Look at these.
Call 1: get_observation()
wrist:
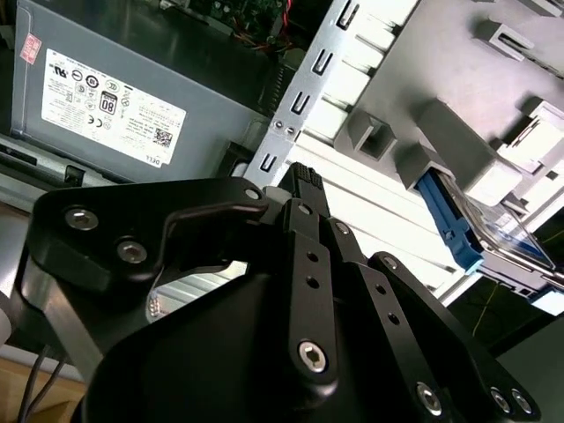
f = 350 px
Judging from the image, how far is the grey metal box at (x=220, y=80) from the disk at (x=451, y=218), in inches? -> 8
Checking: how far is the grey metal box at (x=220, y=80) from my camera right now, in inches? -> 8
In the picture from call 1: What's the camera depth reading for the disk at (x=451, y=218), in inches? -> 11
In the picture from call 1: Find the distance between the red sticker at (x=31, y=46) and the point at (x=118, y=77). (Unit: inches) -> 2
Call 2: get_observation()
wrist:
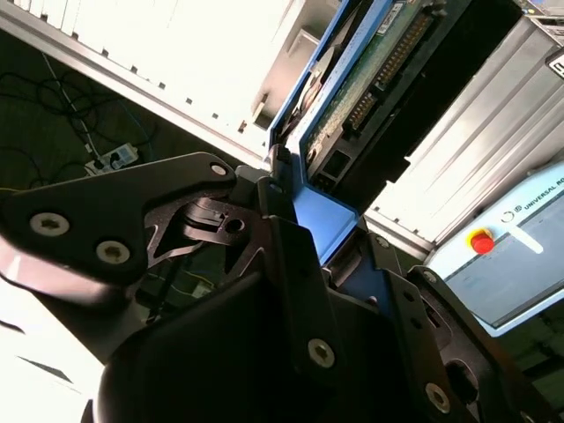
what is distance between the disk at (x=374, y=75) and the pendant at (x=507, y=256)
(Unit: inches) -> 21
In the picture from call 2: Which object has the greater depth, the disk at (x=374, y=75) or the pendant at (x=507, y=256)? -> pendant
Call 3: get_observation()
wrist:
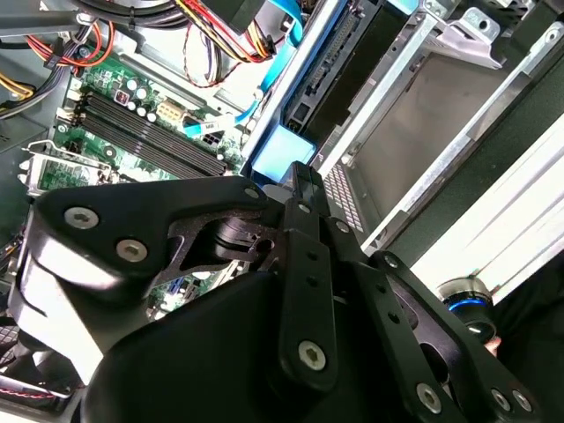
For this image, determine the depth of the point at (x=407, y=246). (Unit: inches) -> 7
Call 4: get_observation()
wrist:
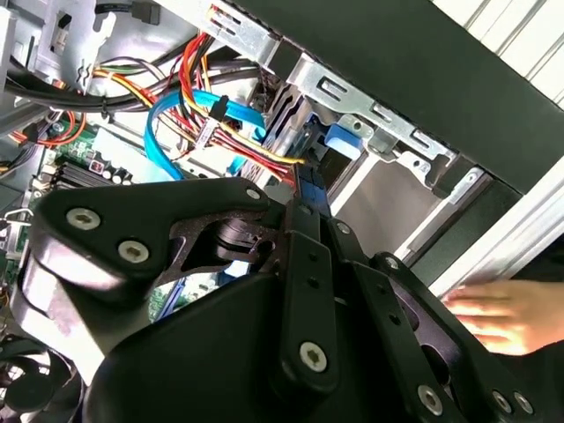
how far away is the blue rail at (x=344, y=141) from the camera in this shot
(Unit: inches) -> 6
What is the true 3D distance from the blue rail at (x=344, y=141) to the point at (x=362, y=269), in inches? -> 3
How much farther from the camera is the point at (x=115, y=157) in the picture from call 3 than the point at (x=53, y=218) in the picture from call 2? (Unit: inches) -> 10
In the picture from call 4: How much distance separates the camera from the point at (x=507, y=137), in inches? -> 6
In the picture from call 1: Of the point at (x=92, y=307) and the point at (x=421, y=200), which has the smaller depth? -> point at (x=92, y=307)
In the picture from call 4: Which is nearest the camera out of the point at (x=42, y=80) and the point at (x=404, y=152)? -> point at (x=404, y=152)
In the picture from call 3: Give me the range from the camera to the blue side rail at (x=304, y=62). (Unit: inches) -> 6
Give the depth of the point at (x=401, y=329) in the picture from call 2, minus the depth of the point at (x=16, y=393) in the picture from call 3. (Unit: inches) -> -7
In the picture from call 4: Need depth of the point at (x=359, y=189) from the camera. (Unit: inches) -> 12
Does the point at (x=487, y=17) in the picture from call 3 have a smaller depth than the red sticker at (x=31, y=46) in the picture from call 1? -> Yes.
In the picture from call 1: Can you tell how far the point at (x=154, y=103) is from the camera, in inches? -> 8
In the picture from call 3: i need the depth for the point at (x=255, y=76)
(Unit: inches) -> 12
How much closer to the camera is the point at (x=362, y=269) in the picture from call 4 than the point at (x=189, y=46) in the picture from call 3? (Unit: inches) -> 7
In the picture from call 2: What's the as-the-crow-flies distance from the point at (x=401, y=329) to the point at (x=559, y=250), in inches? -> 24
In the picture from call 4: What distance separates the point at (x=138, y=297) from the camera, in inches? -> 3
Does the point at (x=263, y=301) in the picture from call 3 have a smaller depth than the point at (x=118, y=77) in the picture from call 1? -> Yes.
